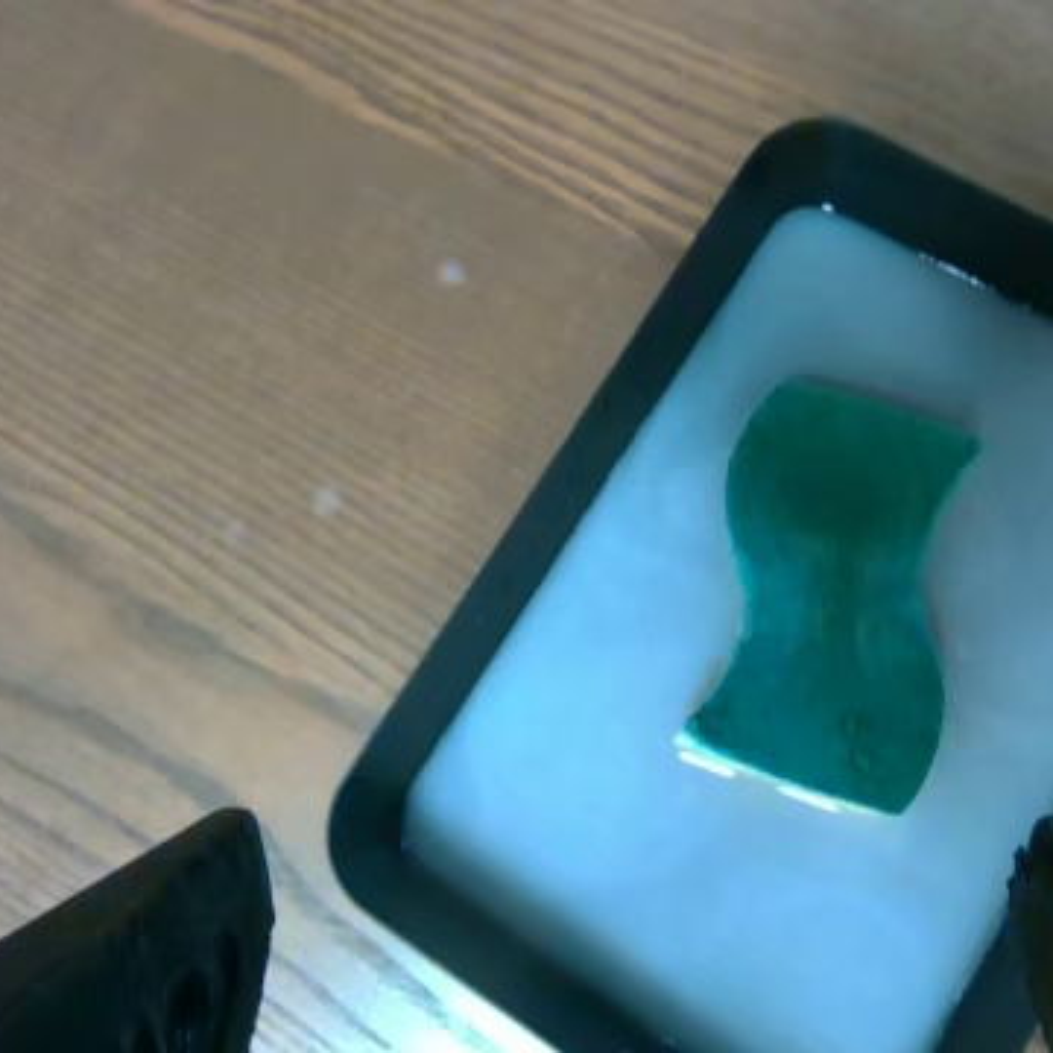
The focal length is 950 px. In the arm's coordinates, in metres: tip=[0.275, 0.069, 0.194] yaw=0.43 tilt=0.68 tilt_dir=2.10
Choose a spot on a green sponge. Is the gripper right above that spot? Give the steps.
Green sponge: pixel (820, 715)
Where the gripper would land: (691, 780)
Gap right in the picture: about 0.036 m
Gap up in the picture: about 0.019 m
Picture right, in the arm's axes = (cos(yaw), sin(yaw)) = (cos(0.43), sin(0.43)) = (0.909, 0.417)
Picture up, in the arm's axes = (-sin(yaw), cos(yaw)) = (-0.417, 0.909)
Move = gap right * picture right + gap up * picture up = 0.036 * (0.909, 0.417) + 0.019 * (-0.417, 0.909) = (0.025, 0.032) m
Goal = tip + move = (0.275, 0.069) + (0.025, 0.032) = (0.300, 0.101) m
Distance to move = sqrt(0.025^2 + 0.032^2) = 0.041 m
Lined up (within 0.02 m)? 0.041 >= 0.02, so no
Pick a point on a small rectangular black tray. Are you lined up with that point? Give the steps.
Small rectangular black tray: pixel (832, 165)
Where the gripper would land: (691, 780)
Gap right in the picture: about 0.046 m
Gap up in the picture: about 0.188 m
Picture right, in the arm's axes = (cos(yaw), sin(yaw)) = (cos(0.43), sin(0.43)) = (0.909, 0.417)
Picture up, in the arm's axes = (-sin(yaw), cos(yaw)) = (-0.417, 0.909)
Move = gap right * picture right + gap up * picture up = 0.046 * (0.909, 0.417) + 0.188 * (-0.417, 0.909) = (-0.037, 0.190) m
Goal = tip + move = (0.275, 0.069) + (-0.037, 0.190) = (0.238, 0.259) m
Distance to move = sqrt((-0.037)^2 + 0.190^2) = 0.194 m
Lined up (within 0.02 m)? 0.194 >= 0.02, so no
